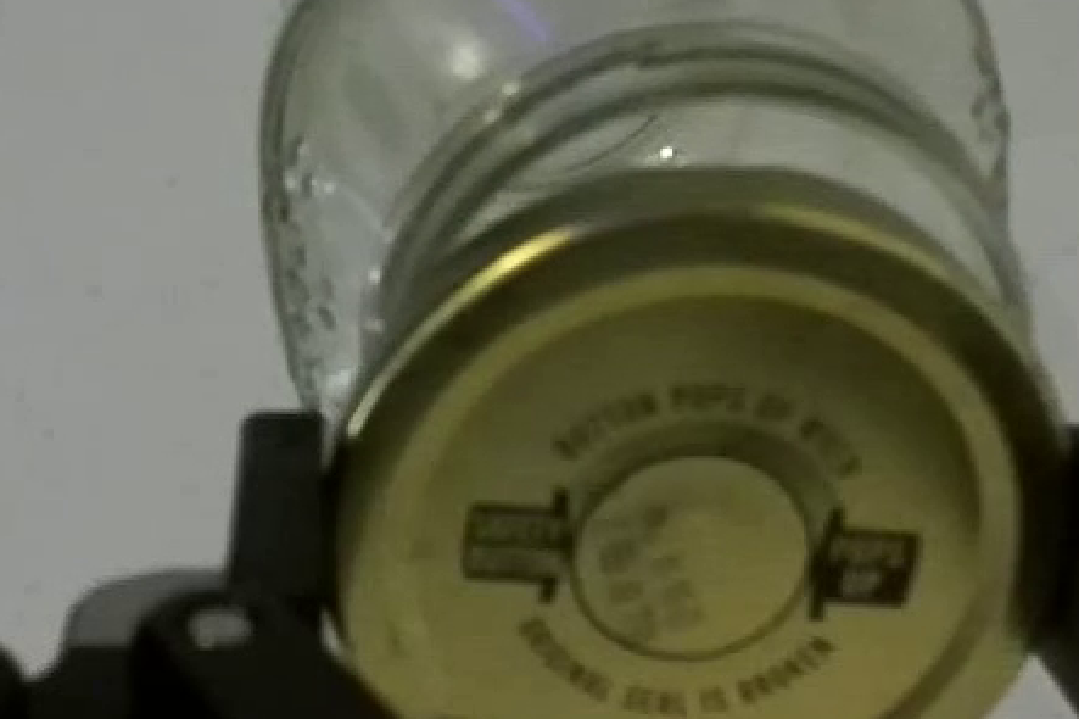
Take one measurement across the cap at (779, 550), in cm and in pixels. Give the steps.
Real size ≈ 6.2 cm
Edge pixels: (423, 320), (1000, 693)
Size in pixels = sqrt((1000 - 423)^2 + (693 - 320)^2) = 687 px
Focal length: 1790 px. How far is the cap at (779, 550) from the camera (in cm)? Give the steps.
Distance = focal length * real size / size in pixels = 1790 * 6.2 / 687 = 16.2 cm
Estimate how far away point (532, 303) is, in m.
0.144
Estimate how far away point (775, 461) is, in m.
0.150
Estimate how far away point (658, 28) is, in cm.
16.9
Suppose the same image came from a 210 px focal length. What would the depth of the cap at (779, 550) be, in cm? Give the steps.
Distance = focal length * real size / size in pixels = 210 * 6.2 / 687 = 1.9 cm
